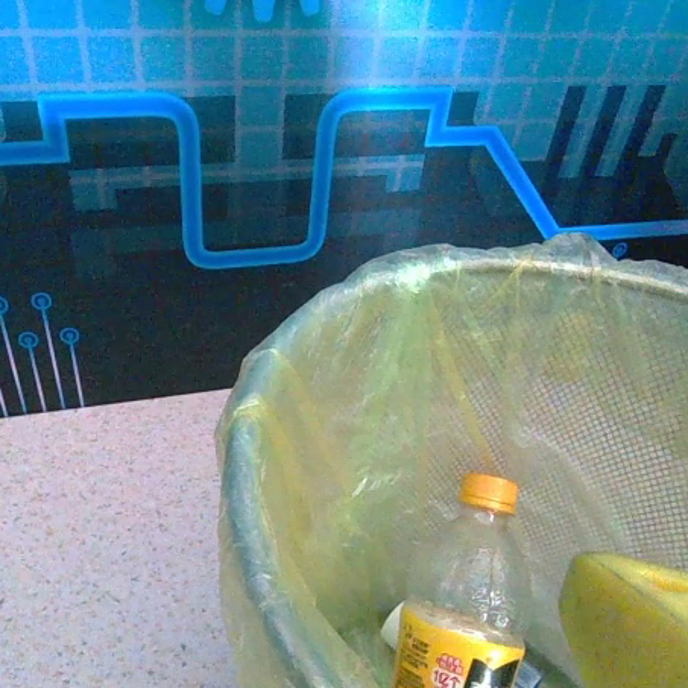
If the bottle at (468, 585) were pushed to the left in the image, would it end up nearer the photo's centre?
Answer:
Yes.
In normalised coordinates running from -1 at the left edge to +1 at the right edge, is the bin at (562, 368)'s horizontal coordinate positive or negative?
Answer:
Positive.
